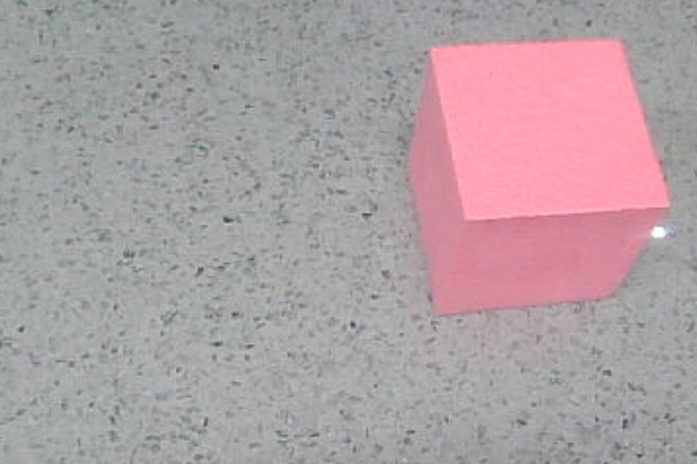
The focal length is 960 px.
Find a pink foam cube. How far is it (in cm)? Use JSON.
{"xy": [539, 186], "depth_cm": 26.2}
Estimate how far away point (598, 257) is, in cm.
28.6
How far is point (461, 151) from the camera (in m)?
0.263
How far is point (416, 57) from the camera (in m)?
0.347
